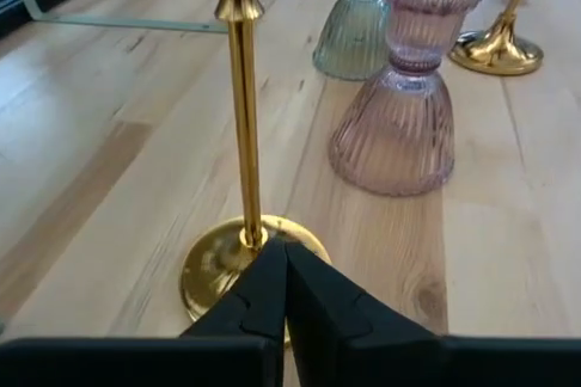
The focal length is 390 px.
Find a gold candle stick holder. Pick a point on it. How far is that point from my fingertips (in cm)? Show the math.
Where the fingertips would meet: pixel (286, 262), depth ≈ 11.0 cm
Gold candle stick holder: pixel (493, 53), depth ≈ 29.2 cm
Ahead = object depth − fingertip depth = 29.2 − 11.0 = 18.2 cm
Right of the fingertips ≈ 17.5 cm
Down from the fingertips ≈ -12.7 cm
Total distance = √(ahead² + right² + down²) = √(18.2² + 17.5² + (-12.7)²) = 28.3 cm
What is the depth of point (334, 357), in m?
0.062
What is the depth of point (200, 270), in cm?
17.6
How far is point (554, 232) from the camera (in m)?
0.186
